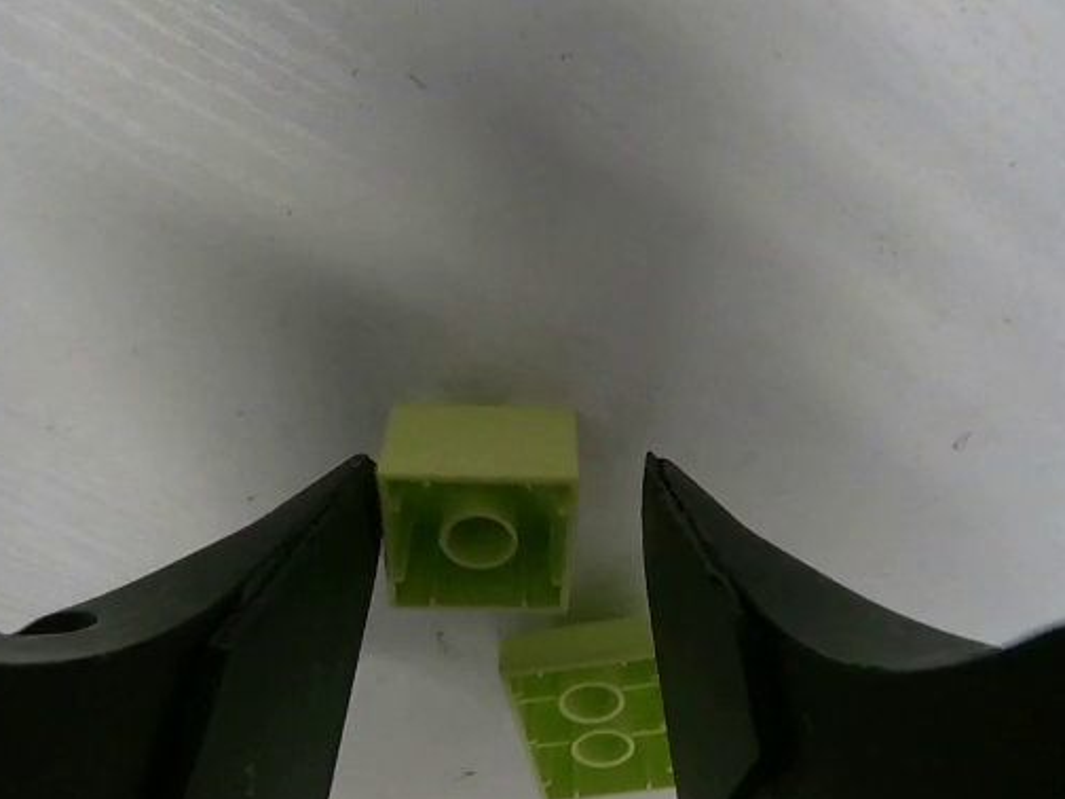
Can I get the width of the lime green brick seen at (476, 480)?
about 3.1 centimetres
How far into the scene is the lime green brick seen at (476, 480), counting from the camera?
about 13.2 centimetres
